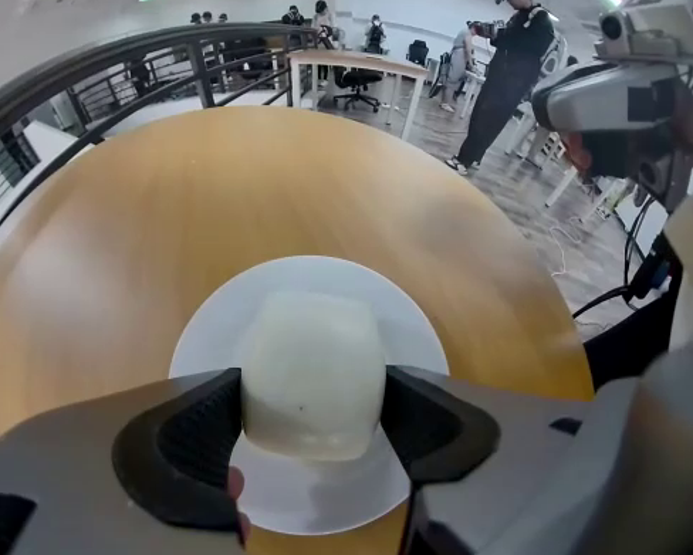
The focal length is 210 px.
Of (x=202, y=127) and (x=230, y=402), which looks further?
(x=202, y=127)

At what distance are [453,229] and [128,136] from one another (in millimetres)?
569

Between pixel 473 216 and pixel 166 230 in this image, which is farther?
pixel 473 216

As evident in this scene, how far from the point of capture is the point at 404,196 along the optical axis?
0.675 feet

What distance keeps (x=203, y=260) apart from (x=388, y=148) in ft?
0.859

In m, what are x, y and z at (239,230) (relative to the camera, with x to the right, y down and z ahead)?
(-0.084, -0.037, 0.153)

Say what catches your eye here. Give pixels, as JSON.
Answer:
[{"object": "dark railing", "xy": [68, 92]}]

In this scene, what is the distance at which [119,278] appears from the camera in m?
0.112

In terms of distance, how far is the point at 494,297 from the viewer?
0.159m

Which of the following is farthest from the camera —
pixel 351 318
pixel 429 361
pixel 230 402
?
pixel 429 361

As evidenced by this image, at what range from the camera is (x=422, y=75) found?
1111 millimetres

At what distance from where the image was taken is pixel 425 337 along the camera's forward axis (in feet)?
0.396

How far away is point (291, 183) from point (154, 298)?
0.513 feet

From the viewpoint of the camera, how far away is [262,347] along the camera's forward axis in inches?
2.73

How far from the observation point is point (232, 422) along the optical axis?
0.209 ft

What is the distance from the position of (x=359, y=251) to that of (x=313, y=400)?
4.52 inches

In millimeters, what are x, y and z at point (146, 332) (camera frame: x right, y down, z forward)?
(-125, 38, 100)

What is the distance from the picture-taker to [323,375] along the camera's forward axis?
68mm
